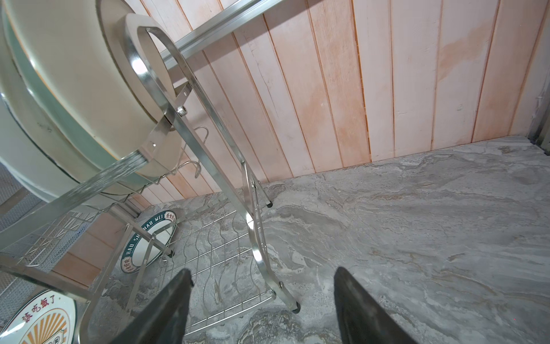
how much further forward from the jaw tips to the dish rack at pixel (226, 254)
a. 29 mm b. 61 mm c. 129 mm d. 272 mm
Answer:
d.
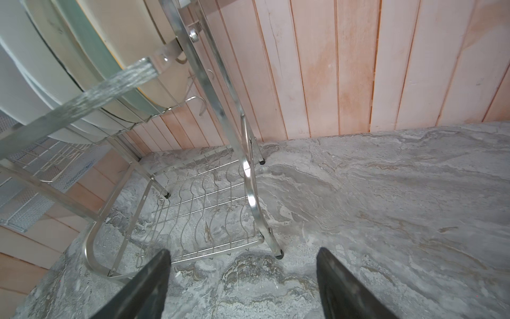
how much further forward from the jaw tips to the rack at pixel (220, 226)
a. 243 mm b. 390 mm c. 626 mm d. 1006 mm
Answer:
a.
